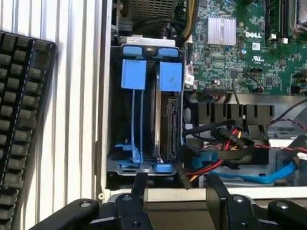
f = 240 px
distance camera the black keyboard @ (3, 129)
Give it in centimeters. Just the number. 32.5
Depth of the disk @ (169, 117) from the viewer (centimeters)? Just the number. 22.5
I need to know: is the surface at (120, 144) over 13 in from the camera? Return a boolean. false
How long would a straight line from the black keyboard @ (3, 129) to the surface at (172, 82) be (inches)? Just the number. 9.8
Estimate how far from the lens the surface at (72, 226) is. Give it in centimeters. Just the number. 8.8
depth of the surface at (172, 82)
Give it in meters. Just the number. 0.218
